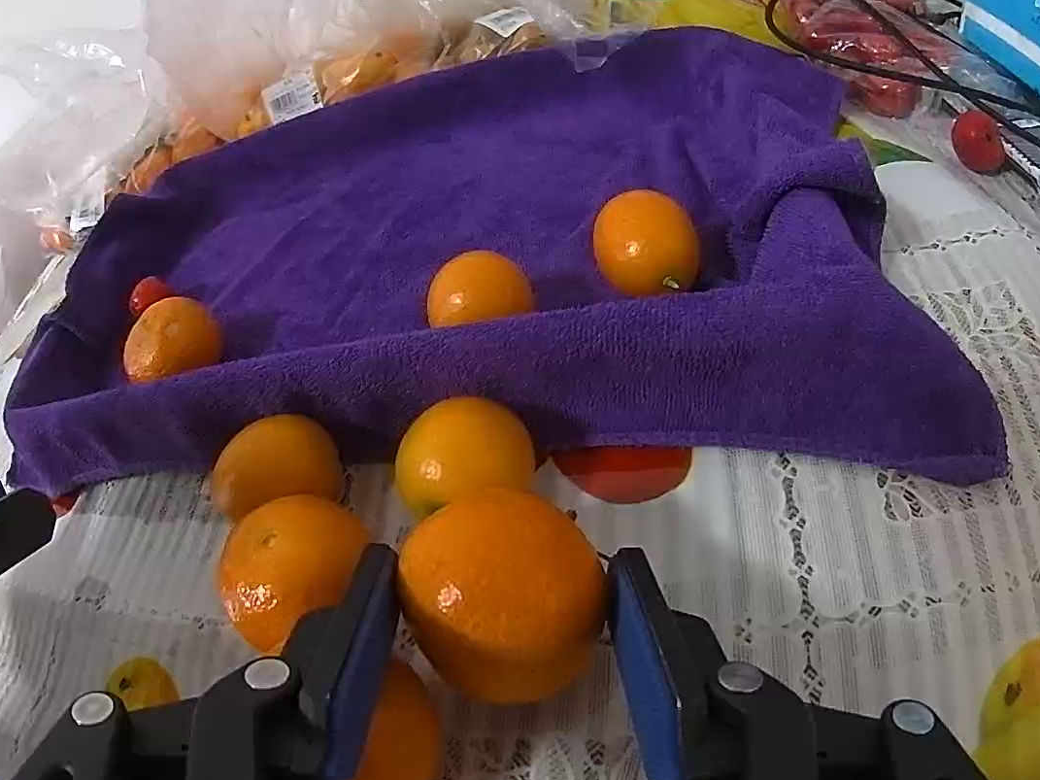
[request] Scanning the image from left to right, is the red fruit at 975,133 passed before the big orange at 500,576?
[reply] no
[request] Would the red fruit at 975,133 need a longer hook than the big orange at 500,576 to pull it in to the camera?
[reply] yes
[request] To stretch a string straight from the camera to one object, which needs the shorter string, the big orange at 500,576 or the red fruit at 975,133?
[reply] the big orange
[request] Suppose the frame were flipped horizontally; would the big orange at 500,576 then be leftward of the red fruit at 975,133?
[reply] no
